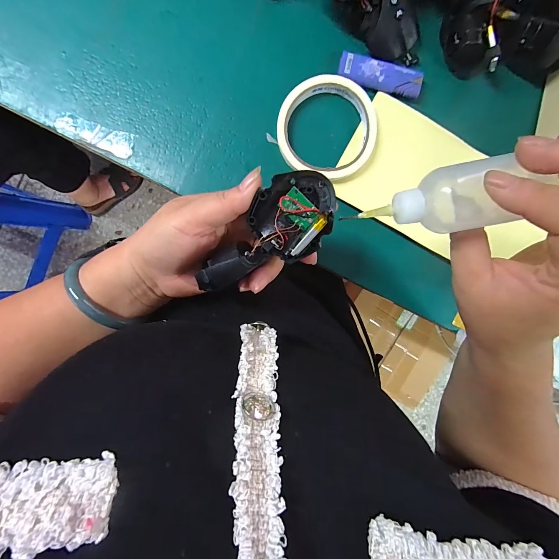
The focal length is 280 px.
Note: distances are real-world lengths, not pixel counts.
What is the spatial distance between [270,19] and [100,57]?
164mm

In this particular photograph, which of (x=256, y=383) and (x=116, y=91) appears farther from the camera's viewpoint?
(x=116, y=91)

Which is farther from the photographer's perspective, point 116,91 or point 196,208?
point 116,91

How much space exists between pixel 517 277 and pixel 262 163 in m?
0.224

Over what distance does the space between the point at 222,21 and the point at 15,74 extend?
0.196 meters

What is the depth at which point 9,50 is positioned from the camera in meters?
0.255

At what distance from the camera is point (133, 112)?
0.268 m

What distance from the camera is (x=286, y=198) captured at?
0.194m

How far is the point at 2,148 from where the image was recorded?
0.526 meters

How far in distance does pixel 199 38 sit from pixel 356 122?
0.551 ft

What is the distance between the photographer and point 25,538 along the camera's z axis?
93 millimetres

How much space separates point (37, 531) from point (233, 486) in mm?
67

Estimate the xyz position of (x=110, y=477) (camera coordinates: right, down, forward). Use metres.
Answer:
(-0.065, 0.076, 0.108)

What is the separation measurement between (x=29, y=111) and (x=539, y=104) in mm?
495

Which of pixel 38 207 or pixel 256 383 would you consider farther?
pixel 38 207

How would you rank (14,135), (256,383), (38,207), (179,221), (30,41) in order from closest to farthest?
(256,383)
(179,221)
(30,41)
(14,135)
(38,207)

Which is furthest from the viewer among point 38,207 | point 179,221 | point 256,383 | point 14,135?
point 38,207

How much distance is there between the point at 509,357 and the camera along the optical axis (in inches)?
7.46

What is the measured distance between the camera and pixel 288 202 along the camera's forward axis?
0.642ft

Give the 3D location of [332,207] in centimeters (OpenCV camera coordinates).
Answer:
(3.6, -4.8, 19.0)

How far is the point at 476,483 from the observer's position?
241 millimetres

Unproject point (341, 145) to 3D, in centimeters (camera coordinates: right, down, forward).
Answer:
(6.2, -13.3, 27.9)

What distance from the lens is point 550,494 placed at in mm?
233
